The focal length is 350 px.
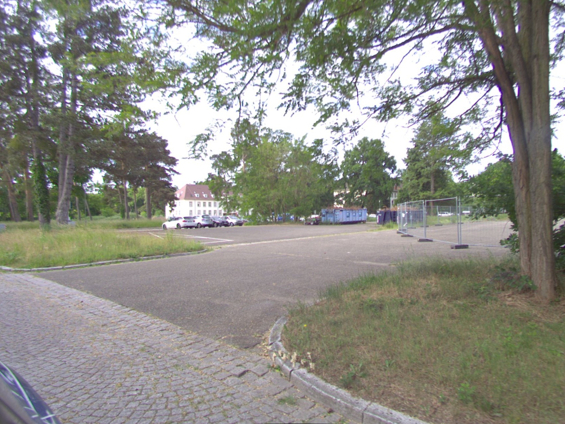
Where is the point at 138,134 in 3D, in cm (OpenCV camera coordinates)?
(-1241, -649, 3101)

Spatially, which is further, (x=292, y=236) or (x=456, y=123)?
(x=292, y=236)

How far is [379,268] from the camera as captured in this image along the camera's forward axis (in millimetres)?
9561

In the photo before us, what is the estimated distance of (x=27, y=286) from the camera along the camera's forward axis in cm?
843

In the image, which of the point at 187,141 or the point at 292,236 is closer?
the point at 187,141

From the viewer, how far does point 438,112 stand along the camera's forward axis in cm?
400

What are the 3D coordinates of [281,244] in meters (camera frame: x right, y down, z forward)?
(-0.01, 1.63, 18.33)

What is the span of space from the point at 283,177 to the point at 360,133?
1.74 meters

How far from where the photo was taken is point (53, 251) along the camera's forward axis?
46.2 feet

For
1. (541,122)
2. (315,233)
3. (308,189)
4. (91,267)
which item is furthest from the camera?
(308,189)

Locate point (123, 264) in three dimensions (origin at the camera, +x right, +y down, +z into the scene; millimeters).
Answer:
(-5303, 1707, 12013)

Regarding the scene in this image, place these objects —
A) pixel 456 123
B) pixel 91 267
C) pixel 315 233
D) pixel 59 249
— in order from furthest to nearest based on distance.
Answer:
pixel 315 233, pixel 59 249, pixel 91 267, pixel 456 123

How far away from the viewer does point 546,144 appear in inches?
171

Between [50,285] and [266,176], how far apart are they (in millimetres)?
36876

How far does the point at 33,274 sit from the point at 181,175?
50333mm

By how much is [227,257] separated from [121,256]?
3.65m

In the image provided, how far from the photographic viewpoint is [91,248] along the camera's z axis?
13.0 meters

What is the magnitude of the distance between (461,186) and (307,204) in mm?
33313

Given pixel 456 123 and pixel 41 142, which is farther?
pixel 41 142

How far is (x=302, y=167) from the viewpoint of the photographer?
41.0 metres

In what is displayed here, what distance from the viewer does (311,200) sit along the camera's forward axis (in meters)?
41.4

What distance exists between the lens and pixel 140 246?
14326mm

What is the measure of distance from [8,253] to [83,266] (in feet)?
10.5
